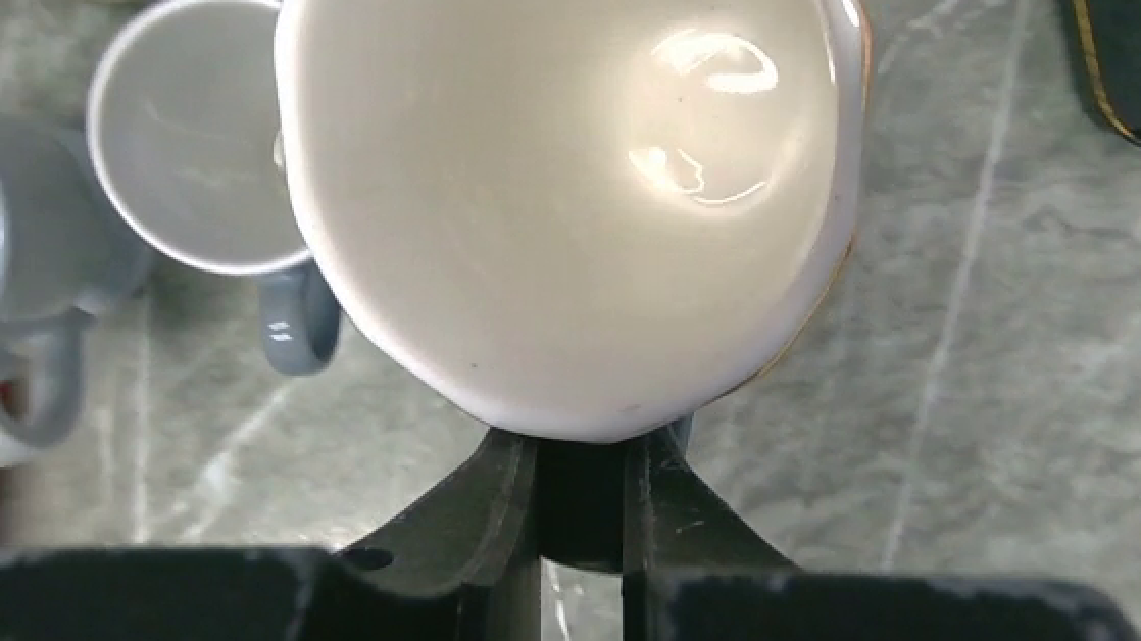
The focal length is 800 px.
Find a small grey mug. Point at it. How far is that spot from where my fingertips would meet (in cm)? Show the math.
Where the fingertips would meet: pixel (598, 414), depth ≈ 14.9 cm
Small grey mug: pixel (64, 262), depth ≈ 21.4 cm
Forward = object depth − fingertip depth = 21.4 − 14.9 = 6.5 cm
Right of the fingertips ≈ -14.7 cm
Down from the fingertips ≈ -3.3 cm
Distance = √(forward² + right² + down²) = √(6.5² + (-14.7)² + (-3.3)²) = 16.4 cm
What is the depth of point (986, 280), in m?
0.307
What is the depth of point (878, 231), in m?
0.301
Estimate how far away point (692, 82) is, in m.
0.119
